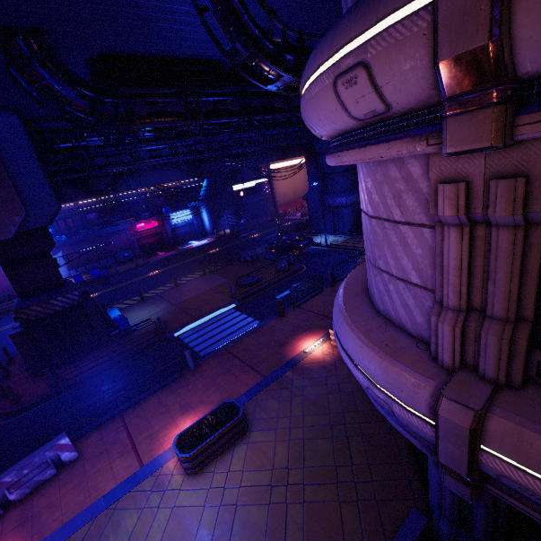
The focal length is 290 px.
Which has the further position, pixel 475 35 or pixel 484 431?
pixel 484 431

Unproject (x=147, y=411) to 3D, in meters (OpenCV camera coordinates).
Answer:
(-4.84, 5.57, 11.37)

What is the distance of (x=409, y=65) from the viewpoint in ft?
8.67

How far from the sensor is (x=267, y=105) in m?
13.4

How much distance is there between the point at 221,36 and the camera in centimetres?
1072

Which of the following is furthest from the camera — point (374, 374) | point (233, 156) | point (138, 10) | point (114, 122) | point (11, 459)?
point (233, 156)

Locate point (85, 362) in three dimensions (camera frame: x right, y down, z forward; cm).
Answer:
(-954, 474, 1499)

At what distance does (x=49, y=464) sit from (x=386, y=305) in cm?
1167

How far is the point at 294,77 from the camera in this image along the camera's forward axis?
26.8 ft

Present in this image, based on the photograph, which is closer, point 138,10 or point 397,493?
point 397,493

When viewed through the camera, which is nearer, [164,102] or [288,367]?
[288,367]

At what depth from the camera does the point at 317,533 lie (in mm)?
6480

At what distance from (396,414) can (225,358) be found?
10.2 meters

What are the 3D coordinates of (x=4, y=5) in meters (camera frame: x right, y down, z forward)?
(-6.37, -6.33, 7.08)

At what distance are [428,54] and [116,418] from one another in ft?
45.6

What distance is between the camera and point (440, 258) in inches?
154

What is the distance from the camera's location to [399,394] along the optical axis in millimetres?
4274

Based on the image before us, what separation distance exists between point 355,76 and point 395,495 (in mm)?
8690

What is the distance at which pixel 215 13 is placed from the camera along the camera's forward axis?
7.06 meters

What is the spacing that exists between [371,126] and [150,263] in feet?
119

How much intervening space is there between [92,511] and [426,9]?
1227cm

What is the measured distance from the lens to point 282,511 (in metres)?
7.04

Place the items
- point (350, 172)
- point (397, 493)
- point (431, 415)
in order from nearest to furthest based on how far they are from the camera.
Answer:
point (431, 415) → point (397, 493) → point (350, 172)
